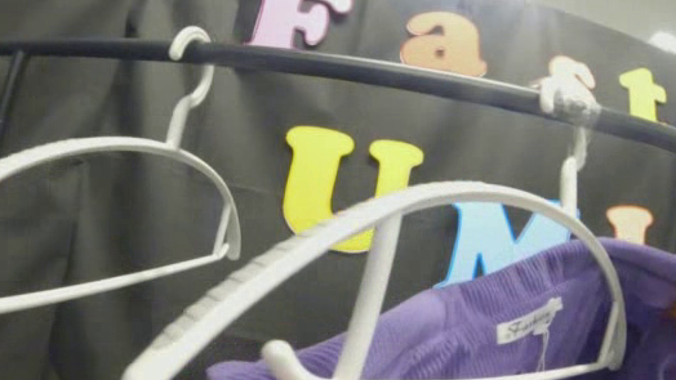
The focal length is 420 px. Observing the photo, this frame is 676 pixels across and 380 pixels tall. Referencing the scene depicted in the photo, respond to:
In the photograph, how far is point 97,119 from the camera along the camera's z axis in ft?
2.996

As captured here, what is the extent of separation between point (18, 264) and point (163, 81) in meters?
0.646

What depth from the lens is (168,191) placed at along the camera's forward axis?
92.0cm

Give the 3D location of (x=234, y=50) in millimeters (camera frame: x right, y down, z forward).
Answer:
(-65, -104, 250)

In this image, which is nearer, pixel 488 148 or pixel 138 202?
pixel 138 202

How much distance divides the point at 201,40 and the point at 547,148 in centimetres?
100.5

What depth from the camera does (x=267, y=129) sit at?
3.318ft

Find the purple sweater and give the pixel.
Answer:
(441, 347)

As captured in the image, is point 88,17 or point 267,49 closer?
point 267,49

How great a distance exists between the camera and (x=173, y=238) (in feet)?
2.948

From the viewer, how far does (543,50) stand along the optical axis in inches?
42.41

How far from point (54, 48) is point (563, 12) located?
1437 millimetres

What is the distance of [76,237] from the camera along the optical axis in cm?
83.8

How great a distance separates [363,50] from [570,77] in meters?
0.646

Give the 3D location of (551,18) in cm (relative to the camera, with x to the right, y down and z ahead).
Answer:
(74.1, -60.1, 110.9)

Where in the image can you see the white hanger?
[369, 300]

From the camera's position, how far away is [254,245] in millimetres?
938

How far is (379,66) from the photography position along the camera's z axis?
0.809ft
